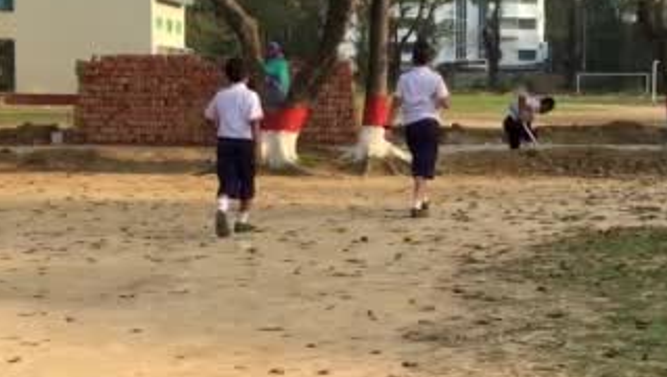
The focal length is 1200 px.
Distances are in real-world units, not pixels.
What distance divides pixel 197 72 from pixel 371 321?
48.9 feet

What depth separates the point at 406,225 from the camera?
11.3 meters

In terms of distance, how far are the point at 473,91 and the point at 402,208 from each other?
56.6 meters

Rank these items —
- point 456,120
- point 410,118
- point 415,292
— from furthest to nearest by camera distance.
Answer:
point 456,120, point 410,118, point 415,292

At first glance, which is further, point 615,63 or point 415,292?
point 615,63

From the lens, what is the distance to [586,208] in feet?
42.0

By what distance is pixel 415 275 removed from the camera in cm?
844

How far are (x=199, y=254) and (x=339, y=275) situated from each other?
5.08 ft

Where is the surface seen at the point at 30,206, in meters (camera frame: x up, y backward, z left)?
(-0.19, -13.06, 3.29)

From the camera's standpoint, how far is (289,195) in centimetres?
1409

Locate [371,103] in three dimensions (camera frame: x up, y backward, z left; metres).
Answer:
(1.24, -17.64, -0.55)

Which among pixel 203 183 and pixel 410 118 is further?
pixel 203 183

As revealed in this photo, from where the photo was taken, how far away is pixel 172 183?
15.8m

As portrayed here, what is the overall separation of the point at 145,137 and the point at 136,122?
0.99ft

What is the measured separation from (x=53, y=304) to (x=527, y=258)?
366 cm

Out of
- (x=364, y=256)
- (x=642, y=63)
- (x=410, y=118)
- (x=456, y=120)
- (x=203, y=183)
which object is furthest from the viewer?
(x=642, y=63)

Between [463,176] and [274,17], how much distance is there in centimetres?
4972

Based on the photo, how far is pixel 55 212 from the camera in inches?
492

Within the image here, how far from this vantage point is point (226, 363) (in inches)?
234

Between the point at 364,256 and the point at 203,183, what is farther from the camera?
the point at 203,183

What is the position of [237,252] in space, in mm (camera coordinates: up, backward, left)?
(-506, -9603, 766)

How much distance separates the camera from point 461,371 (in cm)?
569

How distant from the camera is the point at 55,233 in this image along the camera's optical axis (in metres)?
10.9
